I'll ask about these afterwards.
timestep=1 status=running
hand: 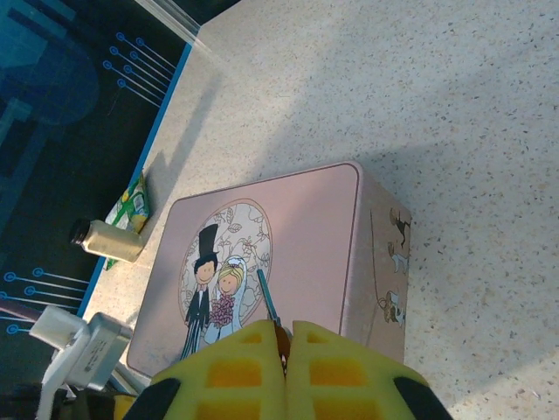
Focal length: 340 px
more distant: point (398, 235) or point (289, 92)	Point (289, 92)
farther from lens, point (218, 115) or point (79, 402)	Point (218, 115)
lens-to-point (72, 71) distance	27.1 in
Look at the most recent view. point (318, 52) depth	17.8 in
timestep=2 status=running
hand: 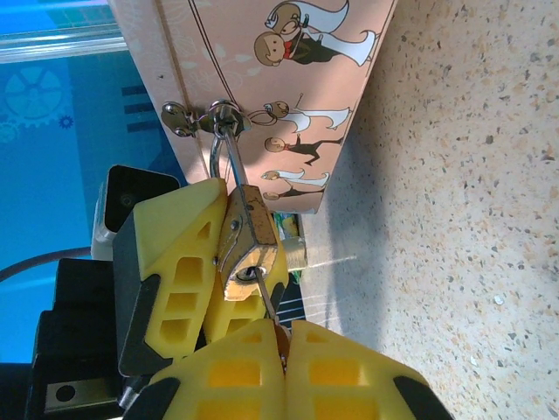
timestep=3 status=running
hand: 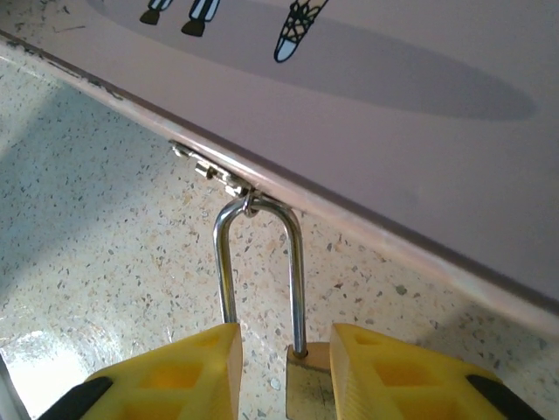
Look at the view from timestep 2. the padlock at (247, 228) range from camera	4.0 in
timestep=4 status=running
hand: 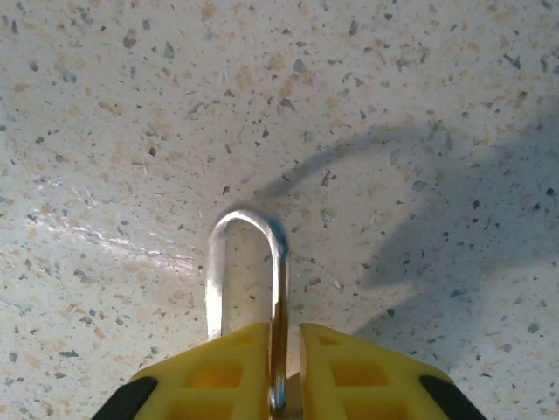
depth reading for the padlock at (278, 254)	3.9 in
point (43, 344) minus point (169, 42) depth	0.9 in
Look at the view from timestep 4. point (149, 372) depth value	2.6 in
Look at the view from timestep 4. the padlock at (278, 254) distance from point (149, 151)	1.8 in
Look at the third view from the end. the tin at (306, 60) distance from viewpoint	4.9 in
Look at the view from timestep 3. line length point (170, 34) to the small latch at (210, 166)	1.2 in
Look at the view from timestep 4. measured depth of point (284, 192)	3.7 in
